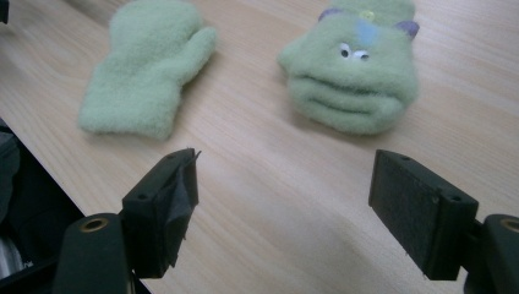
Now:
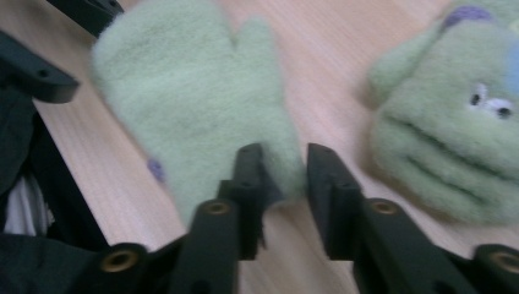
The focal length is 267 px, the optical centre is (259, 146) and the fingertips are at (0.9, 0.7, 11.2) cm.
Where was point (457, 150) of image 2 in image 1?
[341, 82]
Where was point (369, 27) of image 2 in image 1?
[276, 38]
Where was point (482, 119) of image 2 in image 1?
[352, 63]
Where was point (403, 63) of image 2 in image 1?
[298, 48]
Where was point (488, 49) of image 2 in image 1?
[342, 24]
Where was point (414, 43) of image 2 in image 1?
[303, 36]
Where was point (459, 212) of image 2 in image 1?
[360, 126]
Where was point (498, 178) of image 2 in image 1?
[372, 93]
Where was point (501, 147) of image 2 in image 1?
[365, 73]
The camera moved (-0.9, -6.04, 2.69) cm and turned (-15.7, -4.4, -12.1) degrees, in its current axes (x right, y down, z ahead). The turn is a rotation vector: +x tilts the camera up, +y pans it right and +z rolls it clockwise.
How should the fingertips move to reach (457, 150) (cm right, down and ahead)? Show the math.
Same point in image 1: (341, 82)
Lens distortion: small
With the camera's turn undone = (341, 82) rotated by (15.7, 4.4, 12.1) degrees = (396, 19)
Parallax in y = 19 - 150 = -131 px
Pixels from centre = 19 - 146 = -127 px
Depth = (focal length * move down - pixels from centre * move ahead) / parallax = (267 * (-6.04) - (-127) * 2.69) / (-131) = (-1612.68 - (-341.63)) / (-131) = -1271.05 / (-131) = 9.7 cm
Right of the camera = (x - centre x) * depth / focal length = (457 - 259) * 9.7 / 267 = 7.2 cm
Down from the camera = (y - centre y) * depth / focal length = (150 - 146) * 9.7 / 267 = 0.1 cm
Offset = (right, down, depth) - fingertips = (7.2, 0.1, 9.7) - (0.9, 0.7, 11.2) = (6.3, -0.6, -1.5) cm
Between the fingers? no
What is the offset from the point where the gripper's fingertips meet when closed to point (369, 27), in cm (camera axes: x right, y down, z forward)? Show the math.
Same point in image 1: (276, 38)
Lens distortion: small
With the camera's turn undone = (276, 38) rotated by (15.7, 4.4, 12.1) degrees = (337, -52)
Parallax in y = -52 - 27 = -79 px
Pixels from centre = -52 - 146 = -198 px
Depth = (focal length * move down - pixels from centre * move ahead) / parallax = (267 * (-6.04) - (-198) * 2.69) / (-79) = (-1612.68 - (-532.62)) / (-79) = -1080.06 / (-79) = 13.7 cm
Right of the camera = (x - centre x) * depth / focal length = (369 - 259) * 13.7 / 267 = 5.6 cm
Down from the camera = (y - centre y) * depth / focal length = (27 - 146) * 13.7 / 267 = -6.1 cm
Offset = (right, down, depth) - fingertips = (5.6, -6.1, 13.7) - (0.9, 0.7, 11.2) = (4.7, -6.8, 2.5) cm
Between the fingers? no
